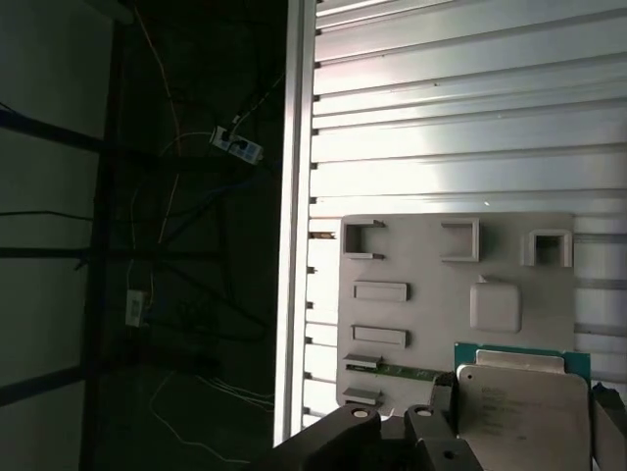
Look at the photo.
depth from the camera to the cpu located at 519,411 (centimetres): 14
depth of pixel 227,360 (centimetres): 135
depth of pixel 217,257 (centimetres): 137
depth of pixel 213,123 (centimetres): 139
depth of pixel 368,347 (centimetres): 37
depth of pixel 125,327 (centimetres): 150
